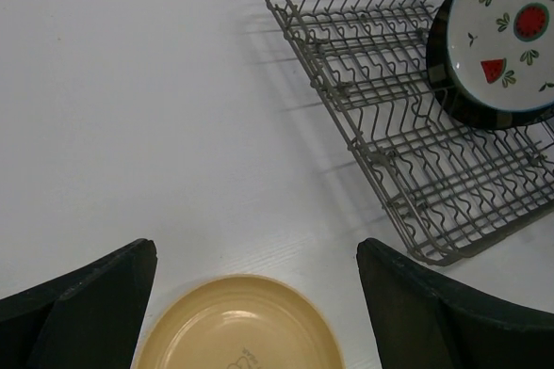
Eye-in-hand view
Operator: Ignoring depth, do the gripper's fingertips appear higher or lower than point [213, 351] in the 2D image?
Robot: higher
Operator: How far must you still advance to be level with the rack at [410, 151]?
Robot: 12 in
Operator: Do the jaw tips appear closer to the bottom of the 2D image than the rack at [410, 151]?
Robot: yes
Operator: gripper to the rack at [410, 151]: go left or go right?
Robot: right
